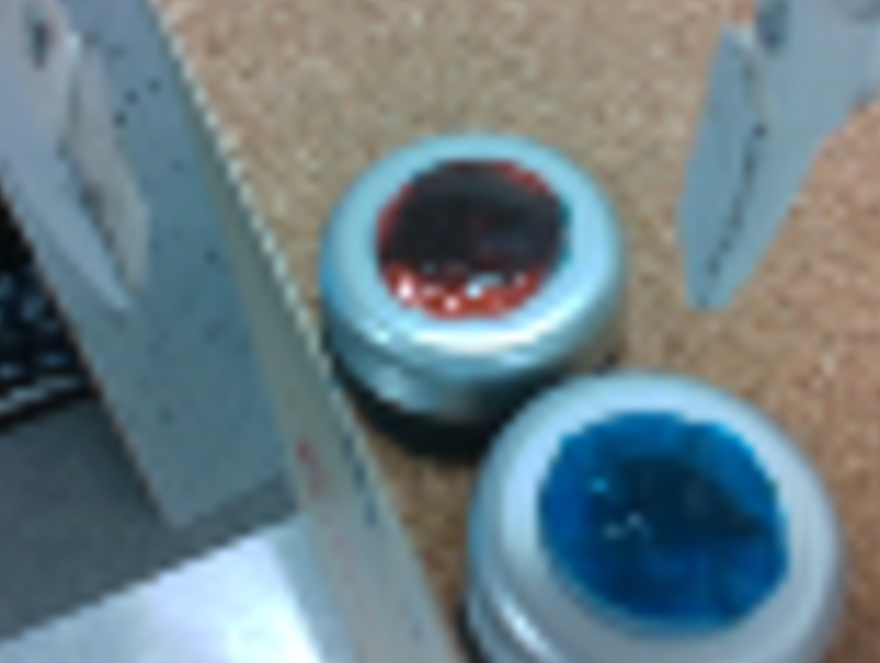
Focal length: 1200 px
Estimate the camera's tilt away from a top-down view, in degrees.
35°.
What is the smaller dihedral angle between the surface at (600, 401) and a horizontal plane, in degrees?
14°.
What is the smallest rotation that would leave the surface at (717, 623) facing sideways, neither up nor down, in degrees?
63°.
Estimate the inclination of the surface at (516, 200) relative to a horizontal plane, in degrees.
3°.
